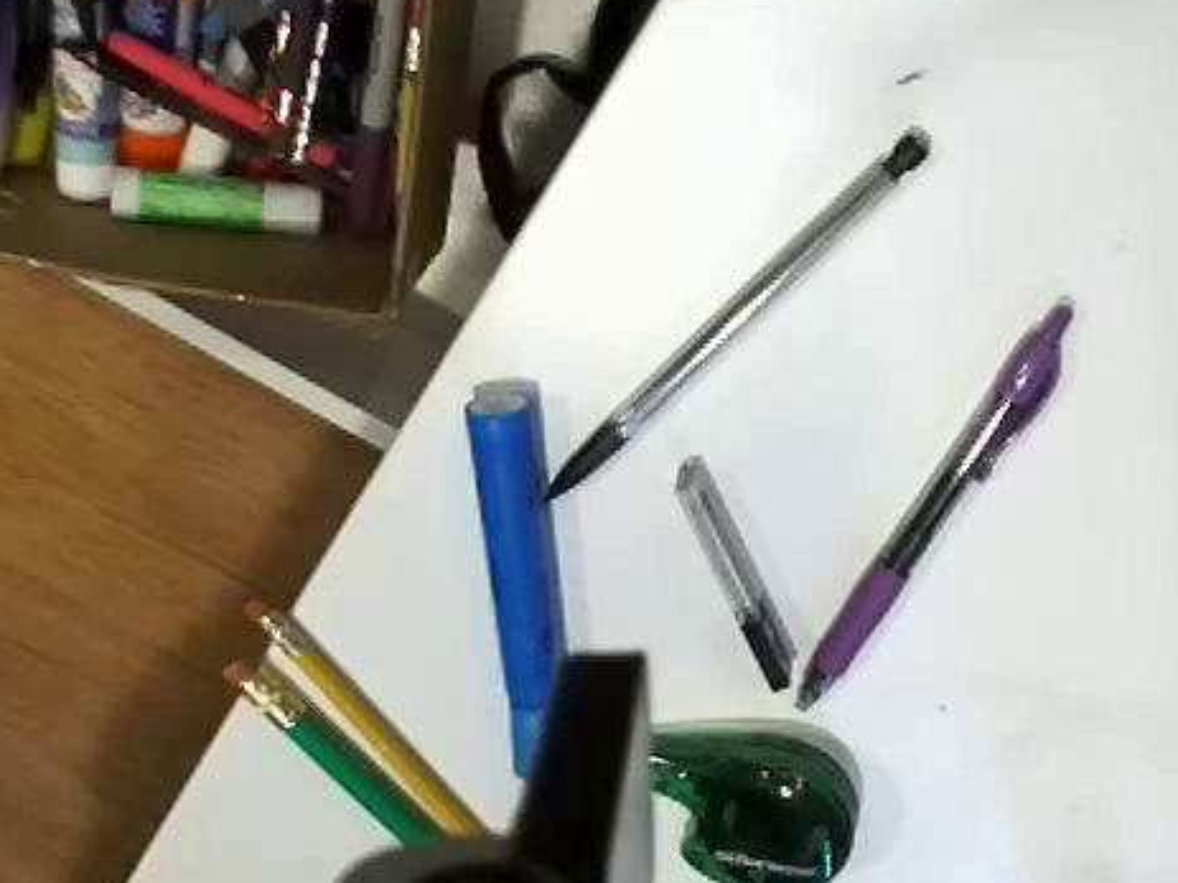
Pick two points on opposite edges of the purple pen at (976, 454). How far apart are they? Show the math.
Physical size ≈ 13.7 cm
Opposite edges: (806, 707), (1072, 312)
Apparent size = √((1072 − 806)² + (707 − 312)²) = 476 px
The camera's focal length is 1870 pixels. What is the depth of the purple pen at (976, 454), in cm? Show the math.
Depth = focal length × physical size / apparent size = 1870 × 13.7 / 476 = 53.8 cm
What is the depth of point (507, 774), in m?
0.558
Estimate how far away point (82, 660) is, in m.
1.411
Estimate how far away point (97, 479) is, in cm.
135.4
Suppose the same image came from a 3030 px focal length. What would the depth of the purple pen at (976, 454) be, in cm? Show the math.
Depth = focal length × physical size / apparent size = 3030 × 13.7 / 476 = 87.2 cm
